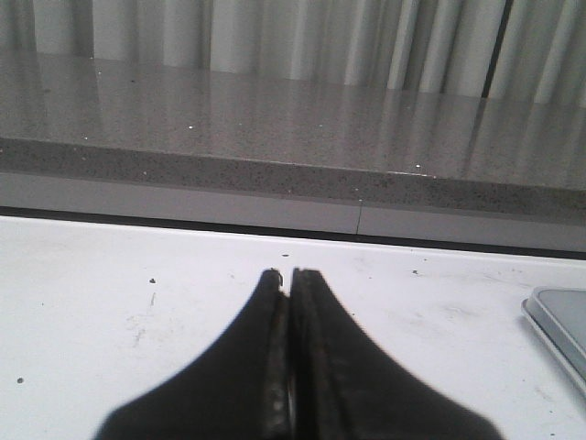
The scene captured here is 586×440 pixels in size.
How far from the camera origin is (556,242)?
0.57 metres

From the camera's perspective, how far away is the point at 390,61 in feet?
3.56

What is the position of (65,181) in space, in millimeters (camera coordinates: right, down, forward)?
(-264, -20, 523)

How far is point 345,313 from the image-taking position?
0.314ft

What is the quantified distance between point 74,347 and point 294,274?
0.994 feet

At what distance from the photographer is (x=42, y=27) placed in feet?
3.43

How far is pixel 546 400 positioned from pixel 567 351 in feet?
0.14

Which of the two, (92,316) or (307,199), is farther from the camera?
(307,199)

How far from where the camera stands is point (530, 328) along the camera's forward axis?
0.43m

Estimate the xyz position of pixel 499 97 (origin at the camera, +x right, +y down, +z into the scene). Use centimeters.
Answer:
(50.8, -25.2, 111.8)

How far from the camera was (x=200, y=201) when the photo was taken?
0.54m

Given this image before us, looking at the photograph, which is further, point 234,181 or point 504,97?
point 504,97

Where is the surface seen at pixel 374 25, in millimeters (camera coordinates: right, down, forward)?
(190, -408, 1058)

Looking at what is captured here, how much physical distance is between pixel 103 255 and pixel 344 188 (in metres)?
0.27

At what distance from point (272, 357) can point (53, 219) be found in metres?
0.54

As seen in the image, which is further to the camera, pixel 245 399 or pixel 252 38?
pixel 252 38

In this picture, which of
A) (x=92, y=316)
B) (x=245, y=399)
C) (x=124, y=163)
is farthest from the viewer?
(x=124, y=163)

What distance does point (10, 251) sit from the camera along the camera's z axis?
0.46 metres

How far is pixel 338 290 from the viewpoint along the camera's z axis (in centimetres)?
45.7

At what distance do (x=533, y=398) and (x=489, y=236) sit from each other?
24.7cm

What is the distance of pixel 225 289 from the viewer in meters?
0.44

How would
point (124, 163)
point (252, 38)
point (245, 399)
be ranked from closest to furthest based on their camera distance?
point (245, 399), point (124, 163), point (252, 38)

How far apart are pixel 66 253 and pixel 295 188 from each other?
254 millimetres
